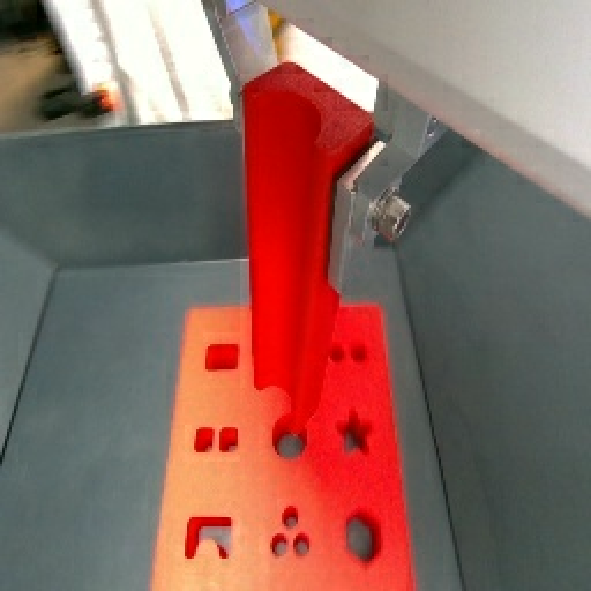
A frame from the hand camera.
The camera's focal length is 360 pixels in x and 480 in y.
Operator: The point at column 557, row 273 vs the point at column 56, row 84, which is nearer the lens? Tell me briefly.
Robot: Pretty sure it's the point at column 557, row 273.
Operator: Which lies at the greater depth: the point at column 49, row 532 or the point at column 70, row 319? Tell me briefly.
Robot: The farther one is the point at column 70, row 319.
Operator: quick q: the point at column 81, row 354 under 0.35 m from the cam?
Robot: No
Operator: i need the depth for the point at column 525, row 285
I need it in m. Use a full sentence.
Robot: The camera is 0.37 m from the point at column 525, row 285.
